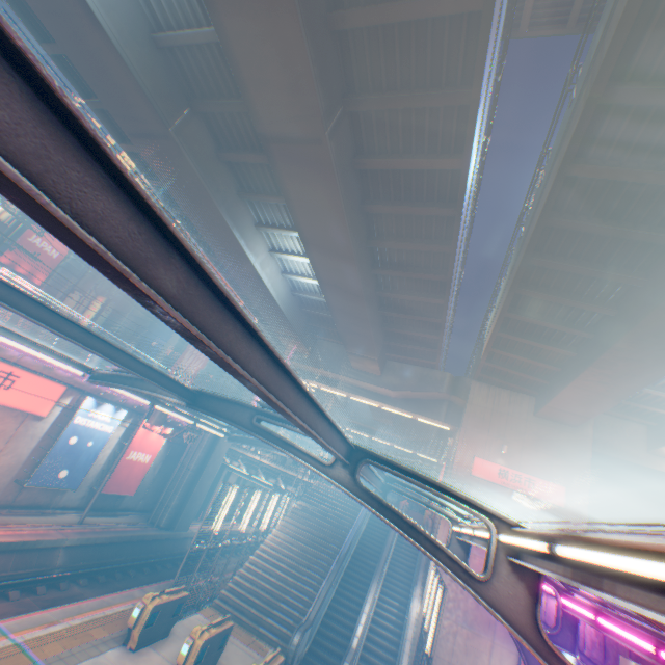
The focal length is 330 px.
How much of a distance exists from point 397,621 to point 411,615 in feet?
3.67

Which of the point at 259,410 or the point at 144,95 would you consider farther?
the point at 144,95

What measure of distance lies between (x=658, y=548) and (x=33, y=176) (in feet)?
12.0

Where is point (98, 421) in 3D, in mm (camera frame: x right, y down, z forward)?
(-12255, 4647, 17391)

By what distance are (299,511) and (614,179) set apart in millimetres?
21427

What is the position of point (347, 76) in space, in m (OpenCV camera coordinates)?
(0.39, -6.66, 8.64)

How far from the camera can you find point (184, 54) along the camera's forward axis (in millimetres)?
9766

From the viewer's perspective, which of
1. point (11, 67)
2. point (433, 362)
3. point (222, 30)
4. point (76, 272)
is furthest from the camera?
point (76, 272)

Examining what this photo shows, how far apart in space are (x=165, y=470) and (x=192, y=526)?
193 inches

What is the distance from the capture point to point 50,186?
43.7 inches

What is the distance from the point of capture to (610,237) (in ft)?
32.0

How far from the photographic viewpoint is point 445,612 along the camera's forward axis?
15.8 meters

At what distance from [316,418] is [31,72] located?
3.60 metres

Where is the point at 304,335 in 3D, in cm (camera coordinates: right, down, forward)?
(-189, 18, 2288)

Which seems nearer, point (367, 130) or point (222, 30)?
point (222, 30)

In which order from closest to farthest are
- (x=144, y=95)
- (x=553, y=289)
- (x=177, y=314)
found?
(x=177, y=314) → (x=144, y=95) → (x=553, y=289)

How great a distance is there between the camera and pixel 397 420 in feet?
114

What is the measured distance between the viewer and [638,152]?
786 cm

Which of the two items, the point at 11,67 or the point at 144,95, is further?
the point at 144,95

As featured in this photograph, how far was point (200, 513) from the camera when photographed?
2767 cm

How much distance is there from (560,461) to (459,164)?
16641 mm

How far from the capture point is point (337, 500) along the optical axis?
22.5 meters

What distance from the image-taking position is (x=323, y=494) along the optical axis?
2286cm
